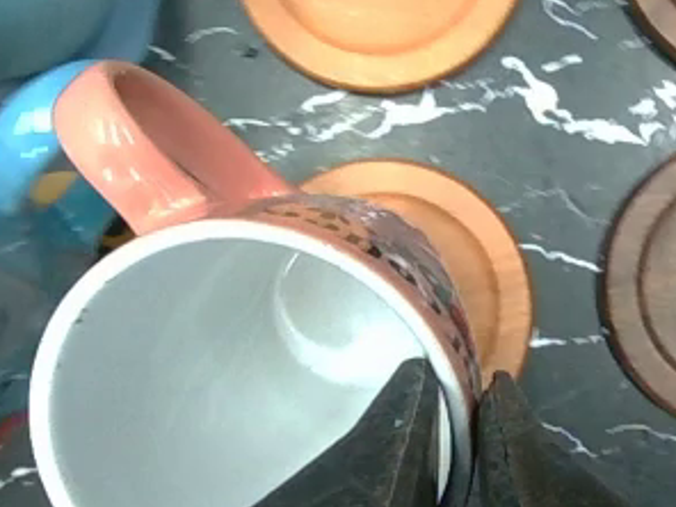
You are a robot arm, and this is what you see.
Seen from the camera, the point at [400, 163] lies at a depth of 0.268 m.
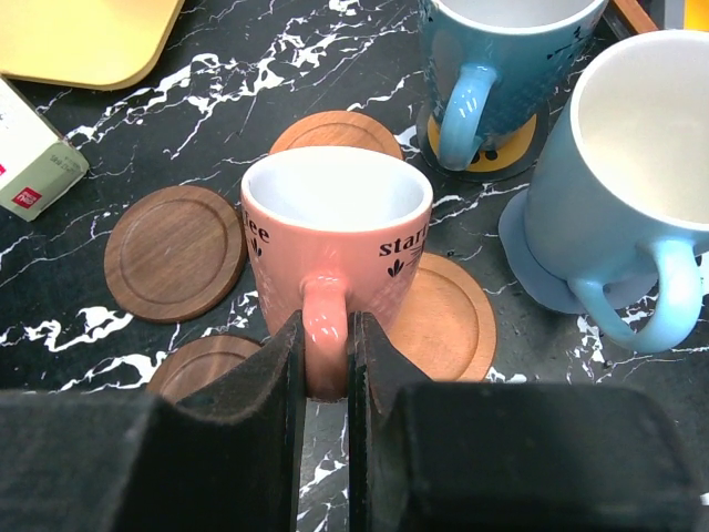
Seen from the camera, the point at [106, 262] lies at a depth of 0.266 m.
